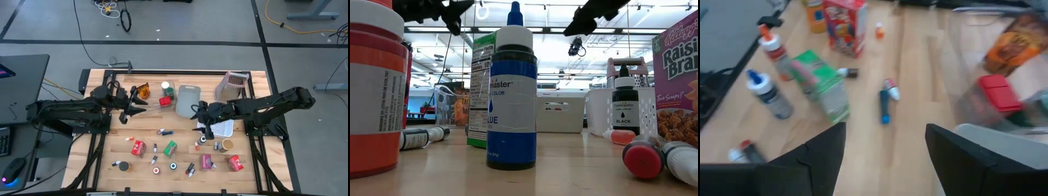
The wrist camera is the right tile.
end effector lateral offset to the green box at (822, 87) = Left: 0.073 m.
